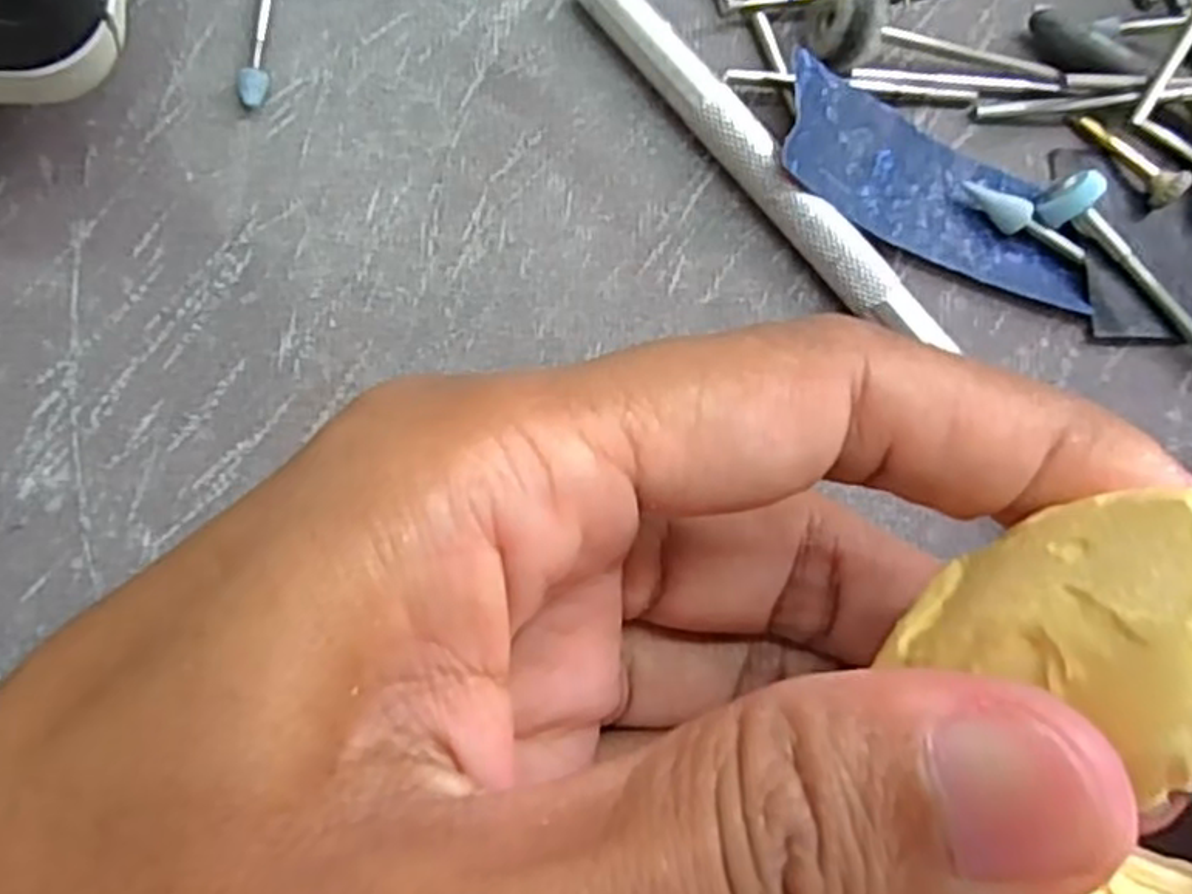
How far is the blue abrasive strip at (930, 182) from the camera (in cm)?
14.8
